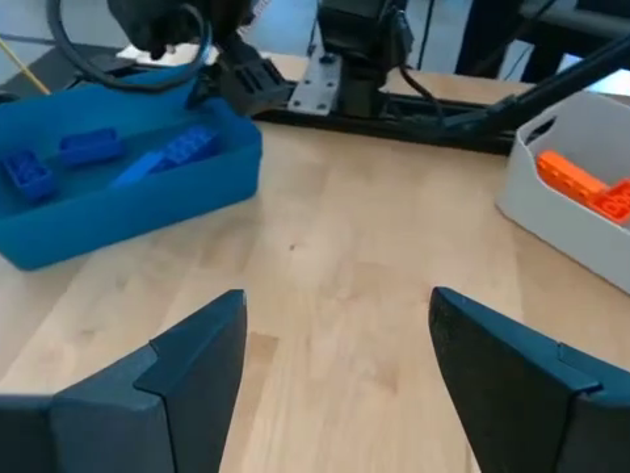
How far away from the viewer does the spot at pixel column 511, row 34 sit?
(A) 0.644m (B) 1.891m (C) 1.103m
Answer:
A
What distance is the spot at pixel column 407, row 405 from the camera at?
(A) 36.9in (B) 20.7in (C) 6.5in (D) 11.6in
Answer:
D
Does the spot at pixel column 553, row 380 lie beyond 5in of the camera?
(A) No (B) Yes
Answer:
A
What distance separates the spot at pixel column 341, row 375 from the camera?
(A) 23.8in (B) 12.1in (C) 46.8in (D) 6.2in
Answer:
B
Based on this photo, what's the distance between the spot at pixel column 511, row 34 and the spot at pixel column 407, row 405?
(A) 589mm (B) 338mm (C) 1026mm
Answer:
A
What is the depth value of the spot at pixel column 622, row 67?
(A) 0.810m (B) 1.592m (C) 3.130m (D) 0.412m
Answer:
D
